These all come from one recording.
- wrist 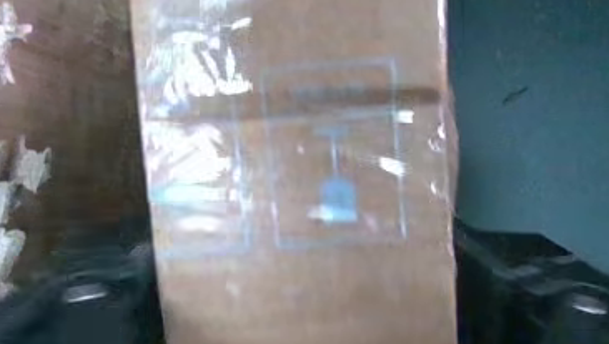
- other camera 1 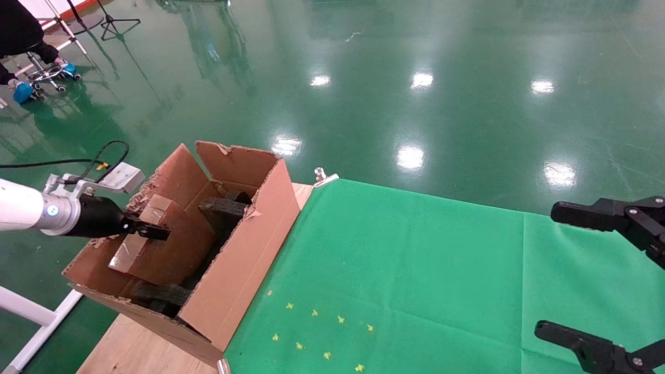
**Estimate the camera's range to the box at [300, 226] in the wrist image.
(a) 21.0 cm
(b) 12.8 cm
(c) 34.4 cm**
b

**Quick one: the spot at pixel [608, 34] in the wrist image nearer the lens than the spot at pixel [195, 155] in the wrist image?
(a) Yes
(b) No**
b

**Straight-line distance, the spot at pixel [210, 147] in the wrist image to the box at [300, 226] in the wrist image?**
2.1 cm

